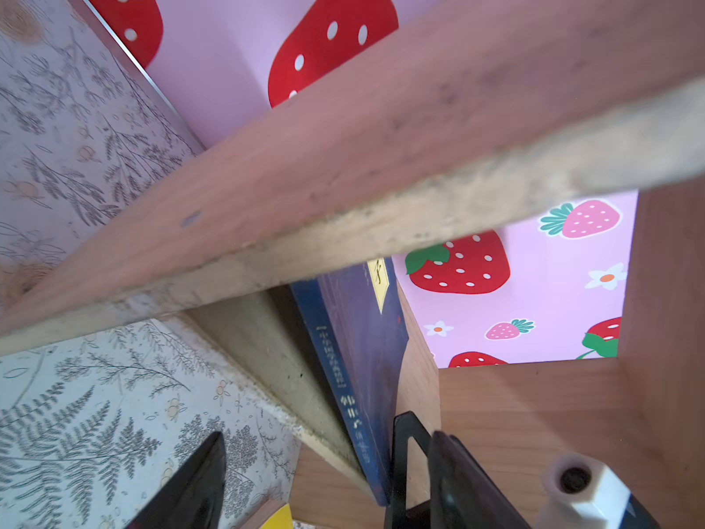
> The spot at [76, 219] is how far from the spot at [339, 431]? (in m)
0.282 meters.
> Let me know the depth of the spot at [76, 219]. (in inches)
9.7 inches.
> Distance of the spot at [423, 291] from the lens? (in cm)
60.8 centimeters.
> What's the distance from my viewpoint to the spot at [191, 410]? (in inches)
11.9 inches.
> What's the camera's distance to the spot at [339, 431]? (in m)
0.170 meters.
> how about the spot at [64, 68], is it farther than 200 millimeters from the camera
Yes.
